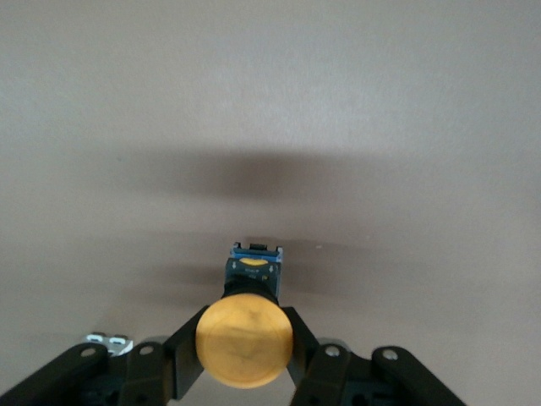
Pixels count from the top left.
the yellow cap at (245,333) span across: 3.7 cm
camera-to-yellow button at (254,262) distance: 16.7 cm
